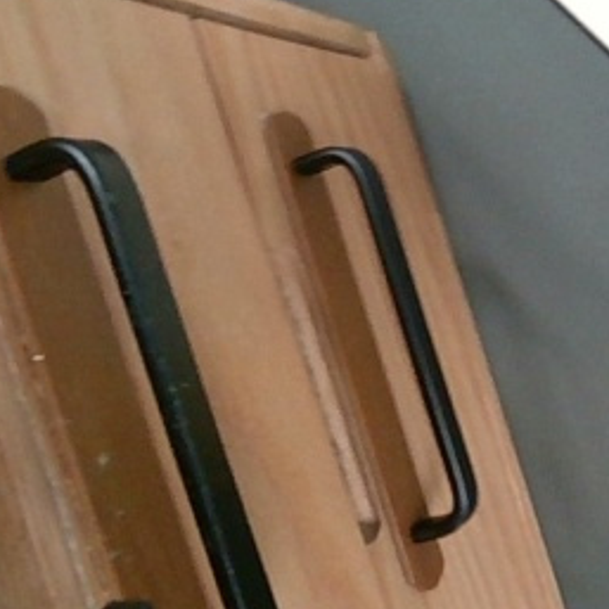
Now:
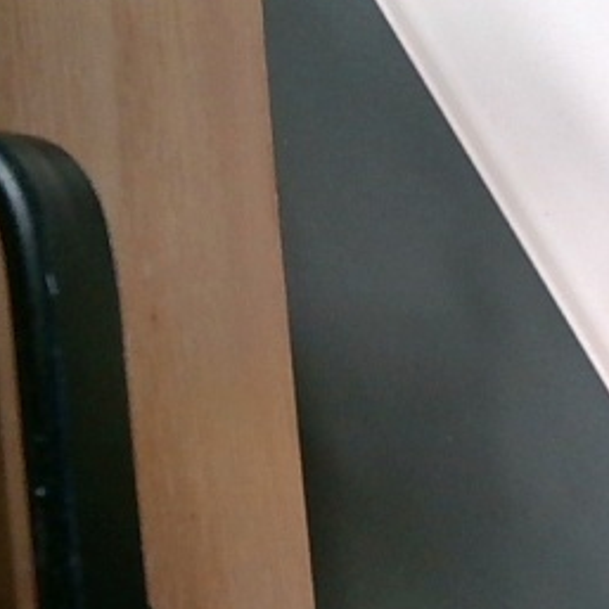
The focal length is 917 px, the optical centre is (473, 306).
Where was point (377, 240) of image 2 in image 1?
[537, 132]
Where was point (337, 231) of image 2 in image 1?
[501, 133]
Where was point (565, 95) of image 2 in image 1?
out of view
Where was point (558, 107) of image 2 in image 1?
out of view
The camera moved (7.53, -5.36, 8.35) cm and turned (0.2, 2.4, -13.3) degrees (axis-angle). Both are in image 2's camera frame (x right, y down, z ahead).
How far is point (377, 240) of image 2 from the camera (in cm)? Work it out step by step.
Match in image 1: (537, 132)
Lens distortion: small
Without the rotation = (537, 132) rotated by (-0.2, -2.4, 13.3) degrees = (537, 151)
Disparity in x = 537 - 377 = 160 px
Pixels from centre = 537 - 473 = 64 px
Depth = (focal length * move right - pixels from centre * move ahead) / disparity = (917 * 7.53 - 64 * 8.35) / 160 = (6905.01 - 534.4) / 160 = 6370.61 / 160 = 39.8 cm
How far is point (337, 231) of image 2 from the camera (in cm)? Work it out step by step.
Match in image 1: (501, 133)
Lens distortion: small
Without the rotation = (501, 133) rotated by (-0.2, -2.4, 13.3) degrees = (502, 143)
Disparity in x = 502 - 337 = 165 px
Pixels from centre = 502 - 473 = 29 px
Depth = (focal length * move right - pixels from centre * move ahead) / disparity = (917 * 7.53 - 29 * 8.35) / 165 = (6905.01 - 242.15) / 165 = 6662.86 / 165 = 40.4 cm
